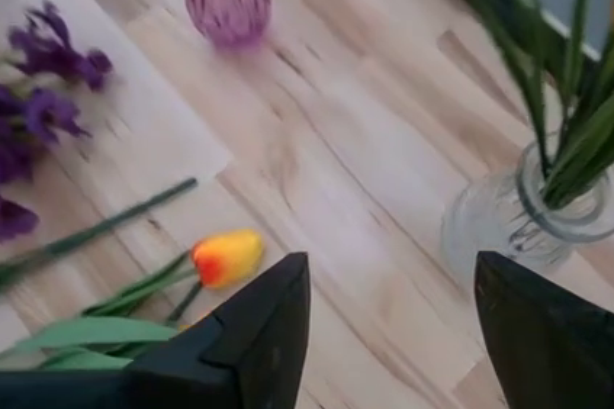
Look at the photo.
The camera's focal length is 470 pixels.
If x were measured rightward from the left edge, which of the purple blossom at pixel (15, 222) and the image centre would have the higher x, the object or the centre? the centre
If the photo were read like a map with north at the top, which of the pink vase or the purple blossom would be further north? the pink vase
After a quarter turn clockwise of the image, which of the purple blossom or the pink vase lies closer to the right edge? the pink vase
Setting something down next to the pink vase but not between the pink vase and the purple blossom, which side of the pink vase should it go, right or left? right
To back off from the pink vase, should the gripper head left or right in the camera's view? right
